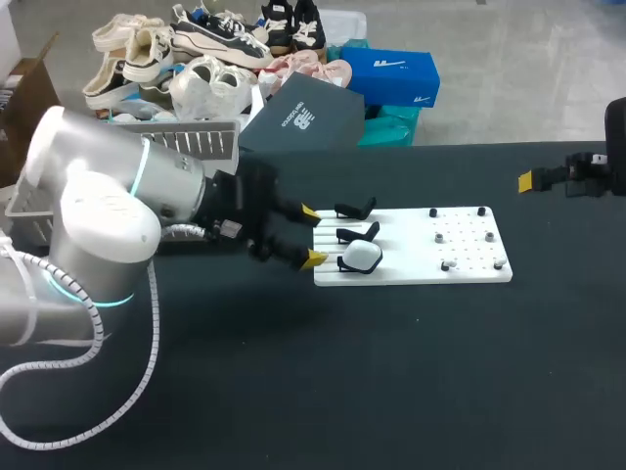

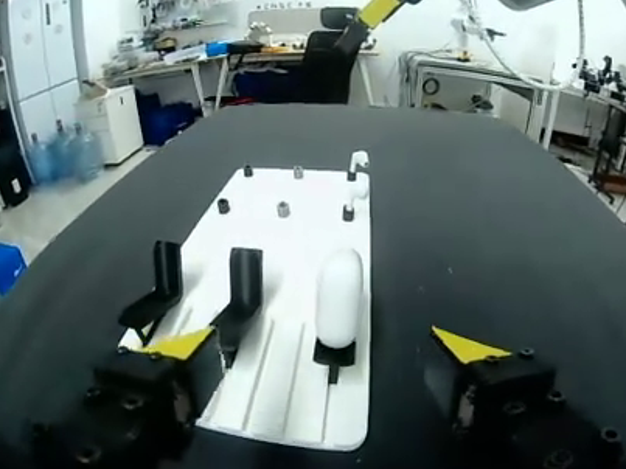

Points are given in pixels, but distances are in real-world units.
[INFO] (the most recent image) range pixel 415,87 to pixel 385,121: 6 ft.
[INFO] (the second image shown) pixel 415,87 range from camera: 7 ft.
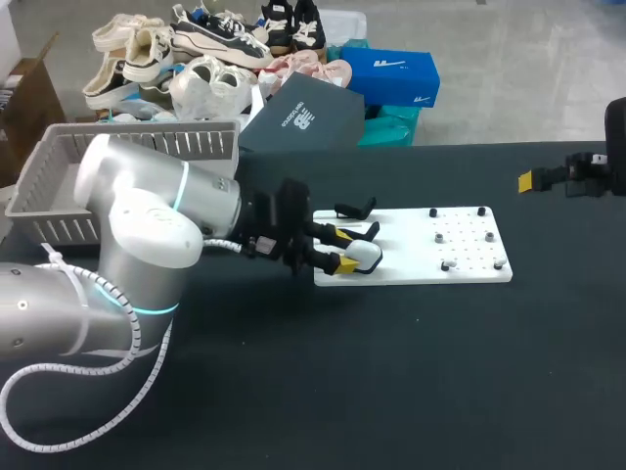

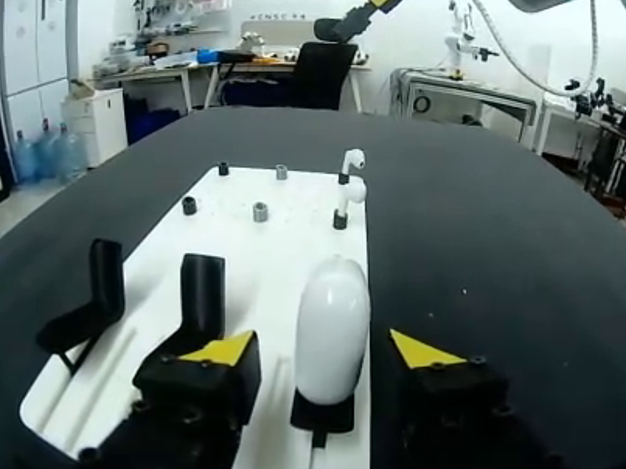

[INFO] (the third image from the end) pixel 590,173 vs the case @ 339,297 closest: The case @ 339,297.
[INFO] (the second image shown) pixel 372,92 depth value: 9 ft.
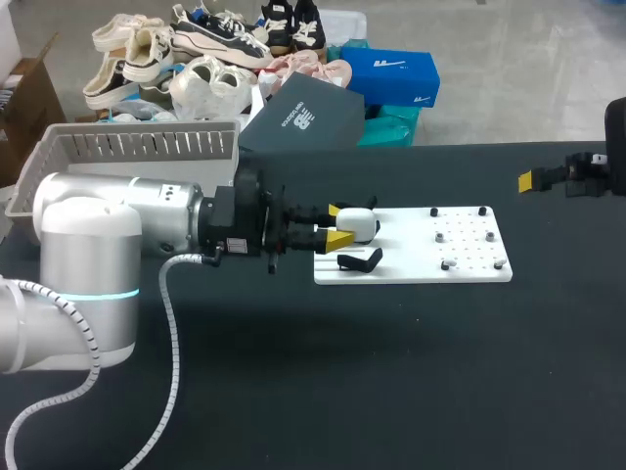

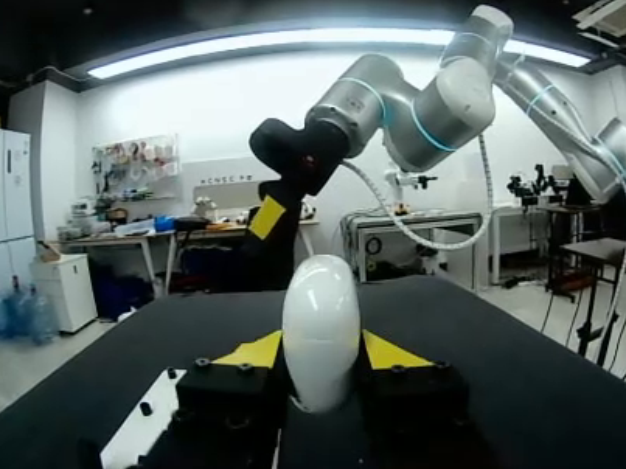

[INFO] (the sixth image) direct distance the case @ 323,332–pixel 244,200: 10 ft.
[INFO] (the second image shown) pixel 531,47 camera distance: 7 ft.
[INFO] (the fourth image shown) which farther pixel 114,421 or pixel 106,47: Pixel 106,47.
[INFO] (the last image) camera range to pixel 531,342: 1 ft.
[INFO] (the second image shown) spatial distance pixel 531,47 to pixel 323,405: 11 ft.
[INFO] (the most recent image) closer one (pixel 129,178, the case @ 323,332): The case @ 323,332.
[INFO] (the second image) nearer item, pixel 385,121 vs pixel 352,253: Pixel 352,253.
